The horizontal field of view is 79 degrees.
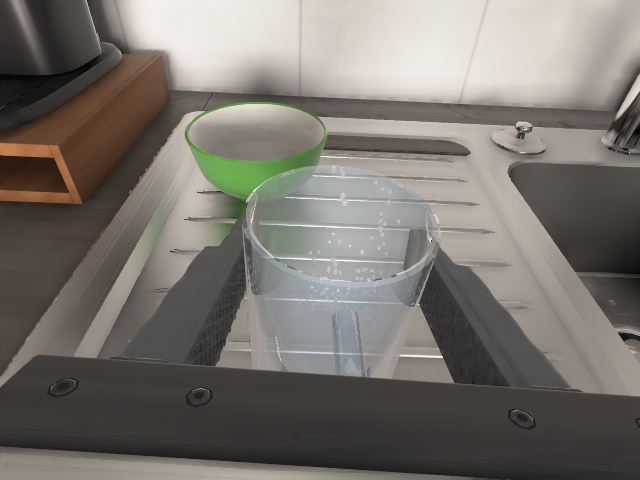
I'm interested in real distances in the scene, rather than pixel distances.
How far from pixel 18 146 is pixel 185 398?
35.8cm

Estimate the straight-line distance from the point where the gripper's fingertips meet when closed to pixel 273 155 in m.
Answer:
0.243

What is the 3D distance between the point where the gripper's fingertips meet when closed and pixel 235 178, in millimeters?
154

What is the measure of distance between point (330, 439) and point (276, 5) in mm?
580

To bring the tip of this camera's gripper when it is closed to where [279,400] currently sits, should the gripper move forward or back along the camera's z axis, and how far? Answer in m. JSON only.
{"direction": "back", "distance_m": 0.138}

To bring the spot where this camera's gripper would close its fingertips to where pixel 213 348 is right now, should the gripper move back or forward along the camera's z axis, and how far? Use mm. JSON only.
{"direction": "back", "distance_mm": 86}

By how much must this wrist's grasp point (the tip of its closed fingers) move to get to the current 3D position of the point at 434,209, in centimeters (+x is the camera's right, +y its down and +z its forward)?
(10.8, -3.2, 17.8)

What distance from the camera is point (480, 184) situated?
42.8cm

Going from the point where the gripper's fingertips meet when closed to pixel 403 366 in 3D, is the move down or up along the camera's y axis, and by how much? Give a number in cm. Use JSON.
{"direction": "down", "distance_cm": 8.0}

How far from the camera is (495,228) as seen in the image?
36.7 cm

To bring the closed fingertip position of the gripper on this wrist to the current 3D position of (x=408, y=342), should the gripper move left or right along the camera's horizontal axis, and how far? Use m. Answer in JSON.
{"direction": "right", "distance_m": 0.053}

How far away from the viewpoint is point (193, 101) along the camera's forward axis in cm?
56.3

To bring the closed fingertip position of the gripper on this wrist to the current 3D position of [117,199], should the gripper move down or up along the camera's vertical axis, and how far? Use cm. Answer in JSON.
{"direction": "up", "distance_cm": 4.1}

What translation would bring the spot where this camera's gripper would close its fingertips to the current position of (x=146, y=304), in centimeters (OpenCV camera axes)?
(-13.2, 4.5, 7.0)

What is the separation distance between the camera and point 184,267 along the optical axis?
12.16 inches

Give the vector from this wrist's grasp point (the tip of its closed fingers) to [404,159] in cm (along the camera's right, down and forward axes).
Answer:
(9.4, -9.8, 25.3)

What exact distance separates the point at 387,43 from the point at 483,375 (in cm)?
54.8

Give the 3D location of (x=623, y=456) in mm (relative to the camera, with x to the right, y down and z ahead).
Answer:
(51, 36, 64)

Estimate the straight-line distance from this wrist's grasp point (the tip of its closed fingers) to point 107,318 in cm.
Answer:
17.0

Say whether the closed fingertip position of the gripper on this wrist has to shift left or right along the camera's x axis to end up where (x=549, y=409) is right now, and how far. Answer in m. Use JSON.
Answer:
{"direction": "right", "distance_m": 0.036}
